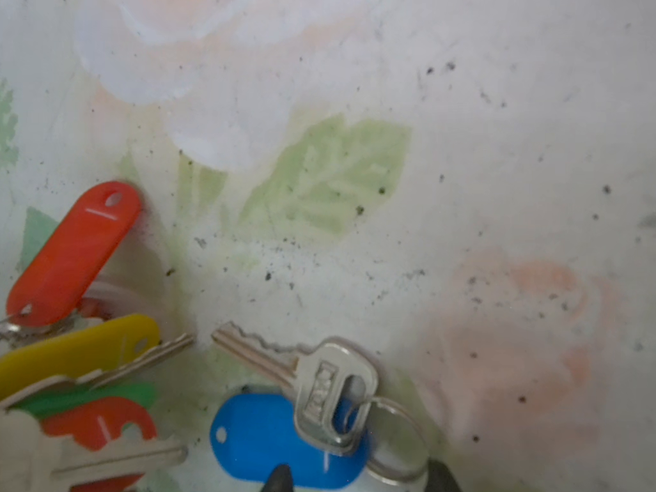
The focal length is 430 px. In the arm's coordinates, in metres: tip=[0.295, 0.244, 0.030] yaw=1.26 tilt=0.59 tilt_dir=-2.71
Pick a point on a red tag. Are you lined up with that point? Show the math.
Red tag: pixel (48, 290)
Going straight down, the gripper lands at: (384, 445)
Offset right in the image: about -0.095 m
Offset up in the image: about 0.036 m
Image right, in the arm's axes = (cos(yaw), sin(yaw)) = (cos(1.26), sin(1.26)) = (0.306, 0.952)
Image up, in the arm's axes = (-sin(yaw), cos(yaw)) = (-0.952, 0.306)
Move = offset right * image right + offset up * image up = -0.095 * (0.306, 0.952) + 0.036 * (-0.952, 0.306) = (-0.063, -0.079) m
Goal = tip + move = (0.295, 0.244) + (-0.063, -0.079) = (0.232, 0.165) m
Length of the move = sqrt((-0.063)^2 + (-0.079)^2) = 0.101 m
Lined up (within 0.02 m)? 0.101 >= 0.02, so no
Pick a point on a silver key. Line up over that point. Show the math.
Silver key: pixel (313, 372)
Going straight down, the gripper lands at: (384, 445)
Offset right in the image: about -0.018 m
Offset up in the image: about 0.017 m
Image right, in the arm's axes = (cos(yaw), sin(yaw)) = (cos(1.26), sin(1.26)) = (0.306, 0.952)
Image up, in the arm's axes = (-sin(yaw), cos(yaw)) = (-0.952, 0.306)
Move = offset right * image right + offset up * image up = -0.018 * (0.306, 0.952) + 0.017 * (-0.952, 0.306) = (-0.022, -0.012) m
Goal = tip + move = (0.295, 0.244) + (-0.022, -0.012) = (0.273, 0.232) m
Length of the move = sqrt((-0.022)^2 + (-0.012)^2) = 0.025 m
Lined up to begin with (within 0.02 m)? 0.025 >= 0.02, so no
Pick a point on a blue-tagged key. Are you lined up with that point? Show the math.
Blue-tagged key: pixel (253, 439)
Going straight down, the gripper lands at: (384, 445)
Offset right in the image: about -0.037 m
Offset up in the image: about -0.002 m
Image right, in the arm's axes = (cos(yaw), sin(yaw)) = (cos(1.26), sin(1.26)) = (0.306, 0.952)
Image up, in the arm's axes = (-sin(yaw), cos(yaw)) = (-0.952, 0.306)
Move = offset right * image right + offset up * image up = -0.037 * (0.306, 0.952) + (-0.002) * (-0.952, 0.306) = (-0.009, -0.036) m
Goal = tip + move = (0.295, 0.244) + (-0.009, -0.036) = (0.286, 0.208) m
Length of the move = sqrt((-0.009)^2 + (-0.036)^2) = 0.037 m
Lined up (within 0.02 m)? 0.037 >= 0.02, so no
